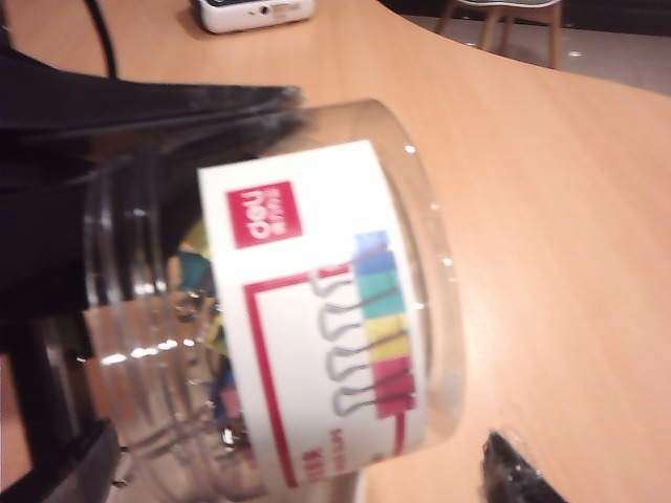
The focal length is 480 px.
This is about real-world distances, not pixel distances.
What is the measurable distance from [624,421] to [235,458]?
0.916 ft

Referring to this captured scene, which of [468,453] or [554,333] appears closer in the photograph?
[468,453]

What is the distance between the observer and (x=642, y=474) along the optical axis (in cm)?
26.9

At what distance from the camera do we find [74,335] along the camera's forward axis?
13.6 cm

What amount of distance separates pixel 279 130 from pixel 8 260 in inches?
2.68

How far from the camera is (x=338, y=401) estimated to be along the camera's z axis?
0.097 metres

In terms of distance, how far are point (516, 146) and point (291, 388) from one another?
0.476m

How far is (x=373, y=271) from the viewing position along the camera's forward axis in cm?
9.8

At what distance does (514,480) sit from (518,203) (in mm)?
387

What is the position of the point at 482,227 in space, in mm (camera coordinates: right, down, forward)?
(123, -19, 415)

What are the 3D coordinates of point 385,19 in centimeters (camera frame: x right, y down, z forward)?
(7.0, -36.7, 76.2)

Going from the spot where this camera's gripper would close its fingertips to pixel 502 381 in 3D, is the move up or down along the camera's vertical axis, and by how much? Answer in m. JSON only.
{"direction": "down", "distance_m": 0.048}

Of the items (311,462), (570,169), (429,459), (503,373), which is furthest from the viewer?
(570,169)

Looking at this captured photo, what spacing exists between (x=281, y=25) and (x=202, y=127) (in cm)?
69.7

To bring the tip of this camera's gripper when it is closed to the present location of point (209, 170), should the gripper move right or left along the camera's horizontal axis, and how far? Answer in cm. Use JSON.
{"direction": "left", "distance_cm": 2.1}

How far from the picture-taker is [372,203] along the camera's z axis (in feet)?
0.335

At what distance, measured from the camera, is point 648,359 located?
0.322m

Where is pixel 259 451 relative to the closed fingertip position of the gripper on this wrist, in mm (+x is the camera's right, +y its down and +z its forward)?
(-8, 4, 3)

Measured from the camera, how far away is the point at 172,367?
96mm

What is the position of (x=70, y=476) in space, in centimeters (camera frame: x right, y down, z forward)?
(-4.3, 3.6, 7.6)

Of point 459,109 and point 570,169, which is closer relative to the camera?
point 570,169

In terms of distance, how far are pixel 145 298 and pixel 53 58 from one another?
27.88 inches

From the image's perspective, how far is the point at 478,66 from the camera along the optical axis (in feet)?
2.108

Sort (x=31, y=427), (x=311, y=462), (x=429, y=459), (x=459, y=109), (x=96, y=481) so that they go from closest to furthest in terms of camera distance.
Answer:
(x=96, y=481)
(x=311, y=462)
(x=31, y=427)
(x=429, y=459)
(x=459, y=109)

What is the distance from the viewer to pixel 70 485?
0.243 ft

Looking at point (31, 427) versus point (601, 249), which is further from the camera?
point (601, 249)

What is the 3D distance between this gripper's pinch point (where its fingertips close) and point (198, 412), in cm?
2.0
